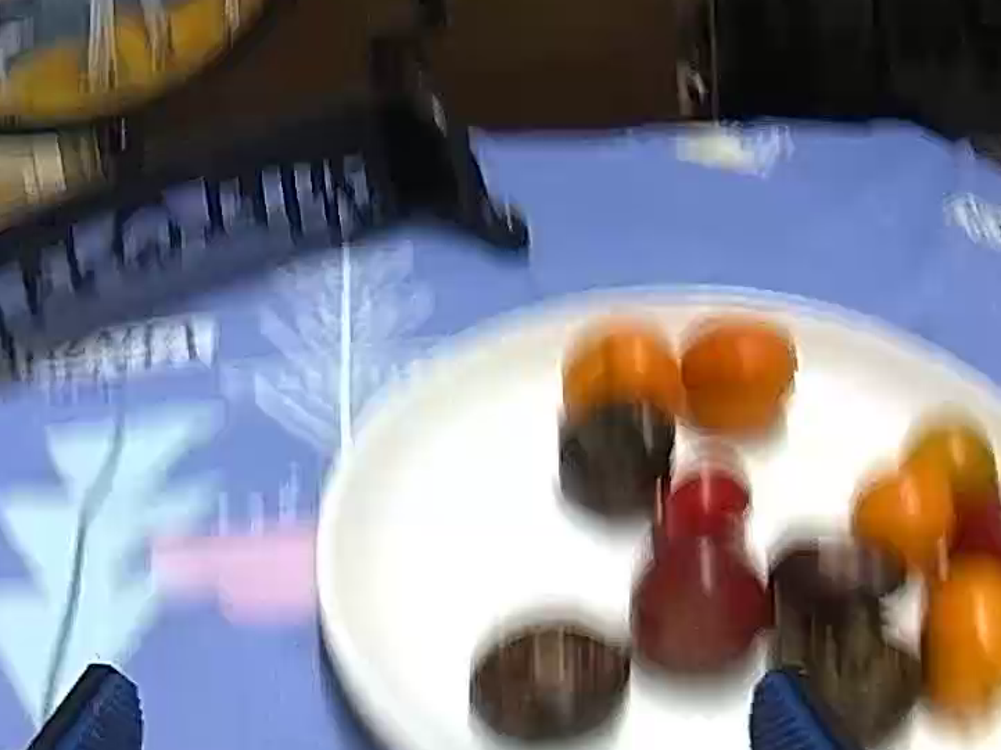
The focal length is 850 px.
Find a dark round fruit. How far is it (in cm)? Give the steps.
Position in the image: (551, 679)
Endpoints: (472, 682), (628, 682)
Apparent size = 628 - 472 = 156 px
Real size ≈ 4.0 cm
Distance = focal length * real size / apparent size = 850 * 4.0 / 156 = 21.8 cm
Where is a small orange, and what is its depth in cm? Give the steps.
Position in the image: (735, 368)
Endpoints: (737, 318), (737, 433)
Apparent size = 433 - 318 = 115 px
Real size ≈ 4.2 cm
Distance = focal length * real size / apparent size = 850 * 4.2 / 115 = 31.0 cm
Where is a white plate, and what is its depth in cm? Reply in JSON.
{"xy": [451, 535], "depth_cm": 27.8}
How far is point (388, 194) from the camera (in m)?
0.500
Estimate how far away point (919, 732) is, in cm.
19.9
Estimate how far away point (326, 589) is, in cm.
22.6
